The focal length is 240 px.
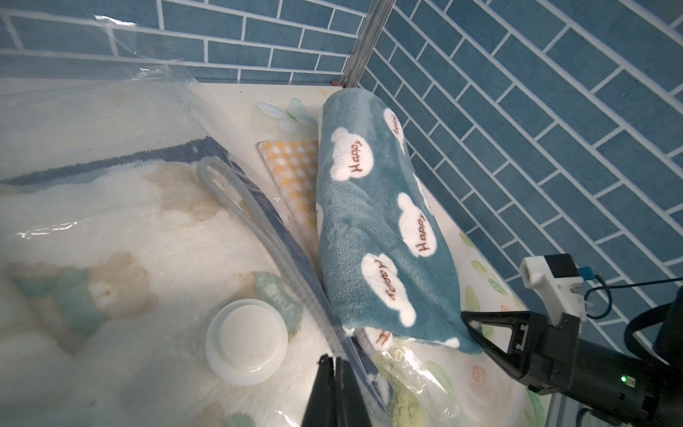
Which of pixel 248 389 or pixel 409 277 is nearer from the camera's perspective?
pixel 248 389

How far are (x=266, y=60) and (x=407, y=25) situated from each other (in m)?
0.301

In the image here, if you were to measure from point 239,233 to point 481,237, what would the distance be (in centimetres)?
52.2

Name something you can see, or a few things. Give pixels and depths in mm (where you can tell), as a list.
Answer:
- white valve [246, 342]
- yellow-checked cloth [292, 162]: 361 mm

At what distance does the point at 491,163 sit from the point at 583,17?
210 millimetres

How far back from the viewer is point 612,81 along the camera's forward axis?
0.334 m

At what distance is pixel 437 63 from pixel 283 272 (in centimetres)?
50.4

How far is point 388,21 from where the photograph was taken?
0.518 meters

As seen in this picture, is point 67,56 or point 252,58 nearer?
point 67,56

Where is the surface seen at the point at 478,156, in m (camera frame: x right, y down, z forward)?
(0.290, -0.131, 0.480)

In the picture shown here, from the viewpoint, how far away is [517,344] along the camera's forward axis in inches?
10.16

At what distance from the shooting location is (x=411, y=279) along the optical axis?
269mm

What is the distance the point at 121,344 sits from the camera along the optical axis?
5.47 inches

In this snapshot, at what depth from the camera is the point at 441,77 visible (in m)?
0.483

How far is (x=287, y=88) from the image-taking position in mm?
487

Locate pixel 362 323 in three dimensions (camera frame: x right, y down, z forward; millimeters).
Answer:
(24, 80, 208)

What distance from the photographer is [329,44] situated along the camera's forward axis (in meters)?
0.507

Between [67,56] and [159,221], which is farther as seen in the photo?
[67,56]
